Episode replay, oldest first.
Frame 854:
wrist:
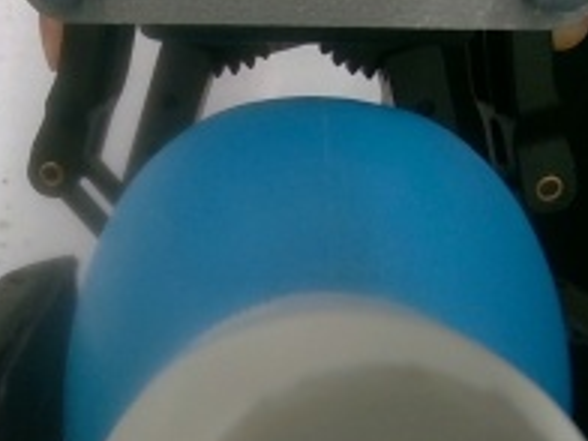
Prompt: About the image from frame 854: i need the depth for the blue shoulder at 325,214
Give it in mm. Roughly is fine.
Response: 66

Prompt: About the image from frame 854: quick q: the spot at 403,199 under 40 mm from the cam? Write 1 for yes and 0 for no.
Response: 0

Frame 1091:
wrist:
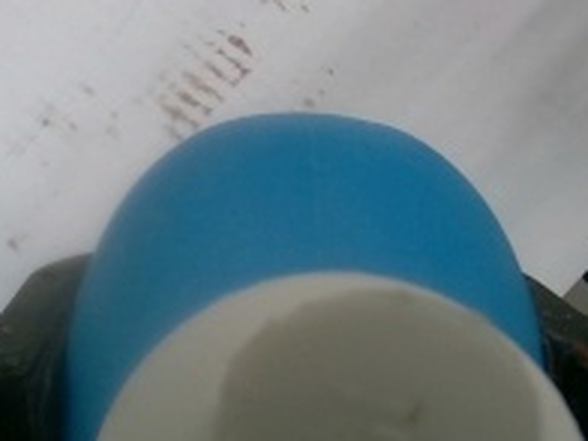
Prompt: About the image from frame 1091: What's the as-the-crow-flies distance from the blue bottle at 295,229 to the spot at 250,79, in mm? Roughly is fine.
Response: 338

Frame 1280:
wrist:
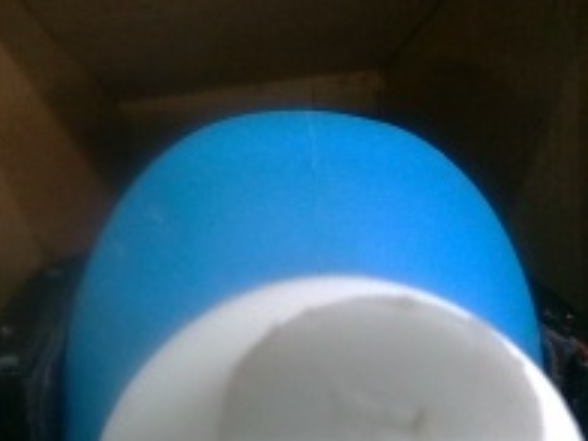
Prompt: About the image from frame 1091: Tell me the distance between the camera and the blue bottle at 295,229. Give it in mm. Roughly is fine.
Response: 68

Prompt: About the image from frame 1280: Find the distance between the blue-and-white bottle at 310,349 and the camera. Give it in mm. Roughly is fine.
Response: 58

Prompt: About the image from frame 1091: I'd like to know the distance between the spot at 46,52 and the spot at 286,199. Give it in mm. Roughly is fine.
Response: 364

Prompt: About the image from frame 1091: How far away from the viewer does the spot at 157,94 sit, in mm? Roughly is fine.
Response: 390

